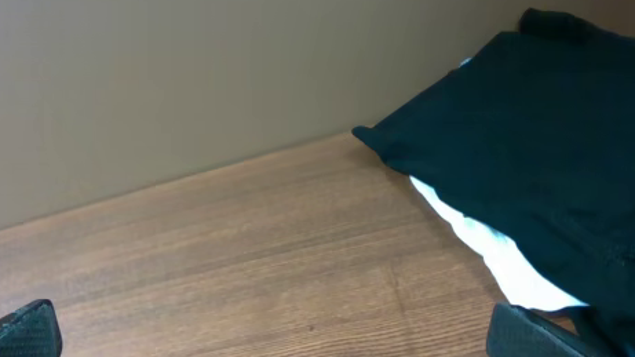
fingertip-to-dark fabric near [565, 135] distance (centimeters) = 38.7
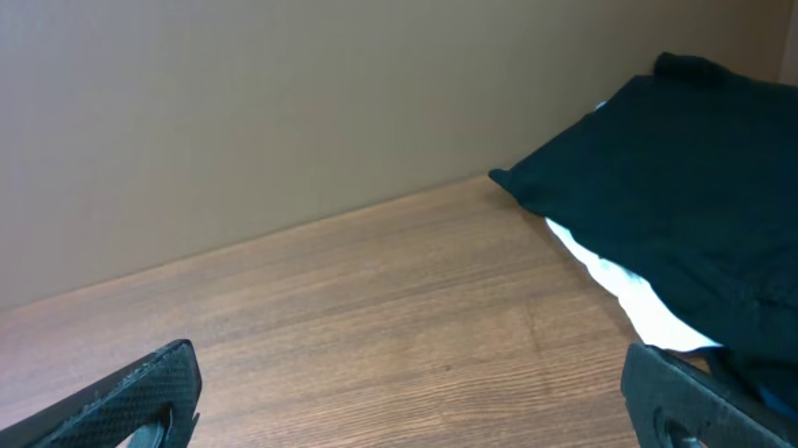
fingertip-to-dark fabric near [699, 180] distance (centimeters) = 38.3
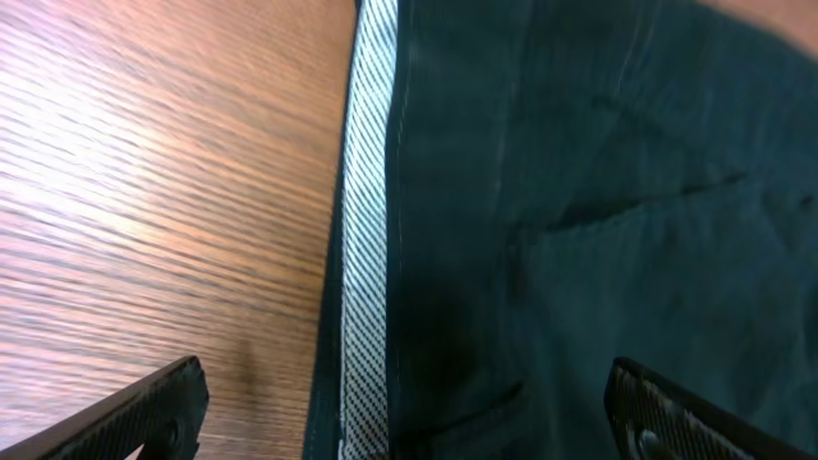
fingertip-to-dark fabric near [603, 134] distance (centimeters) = 14.8
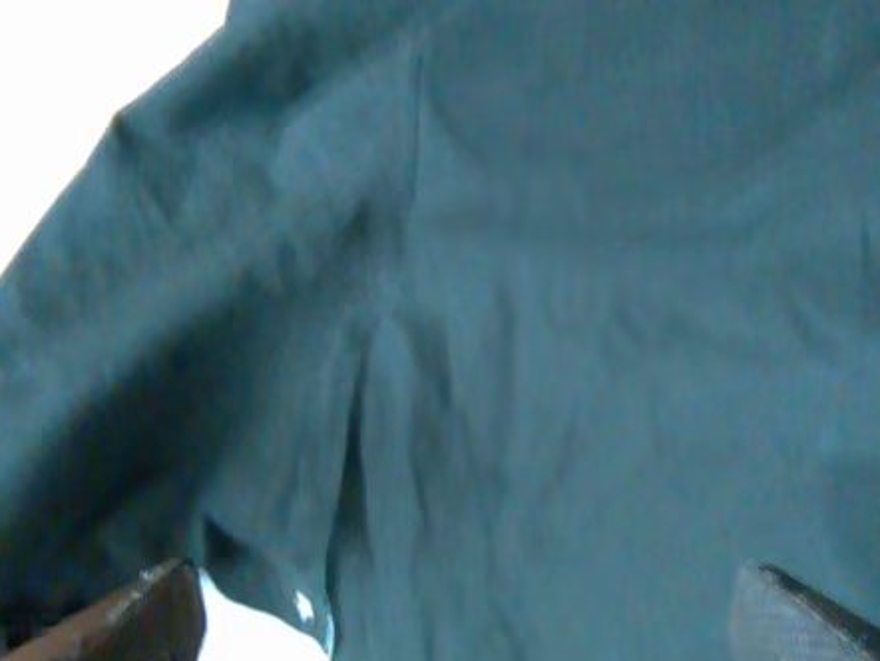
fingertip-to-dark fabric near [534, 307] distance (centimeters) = 18.7
